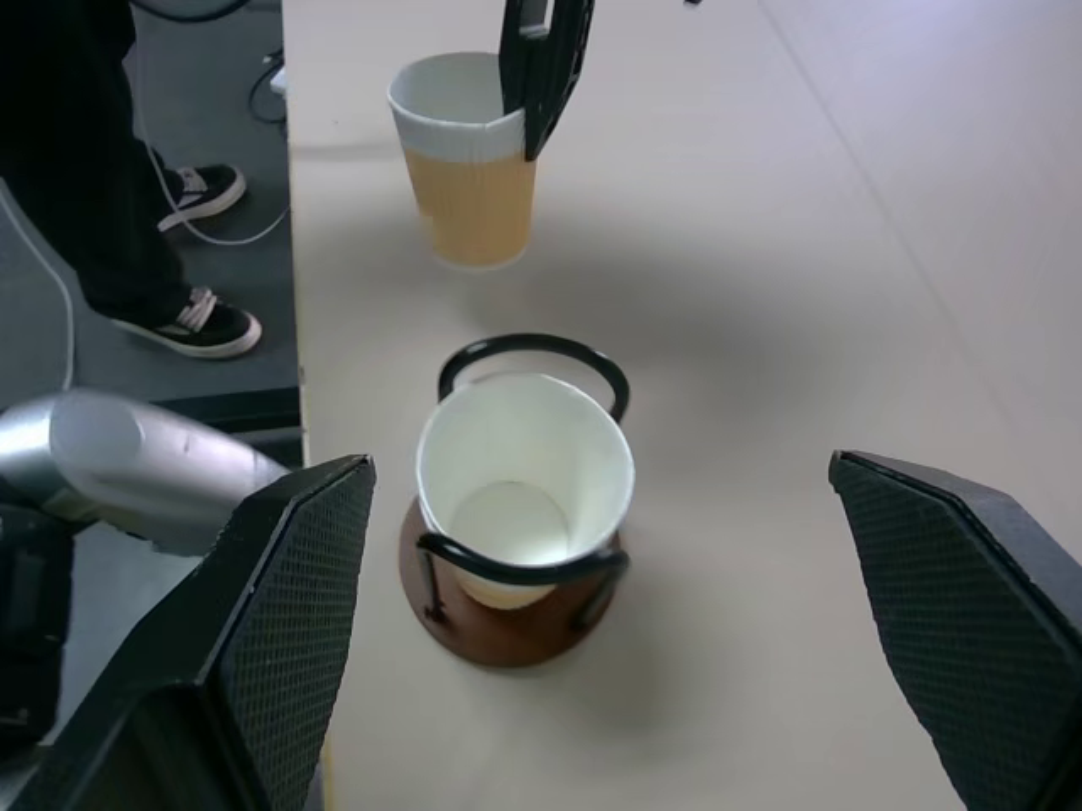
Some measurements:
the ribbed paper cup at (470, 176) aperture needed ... 2.2 in
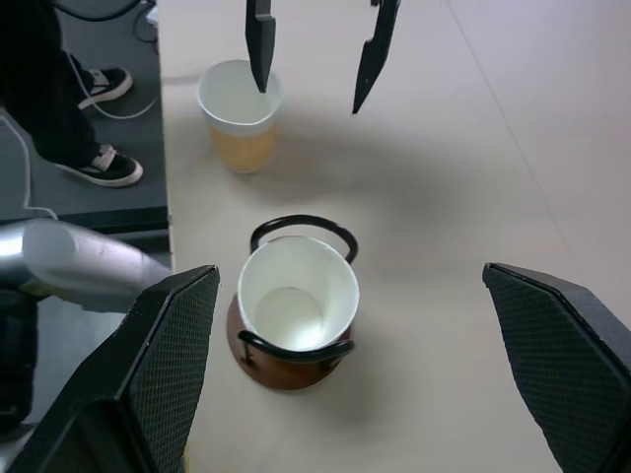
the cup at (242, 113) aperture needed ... 2.3 in
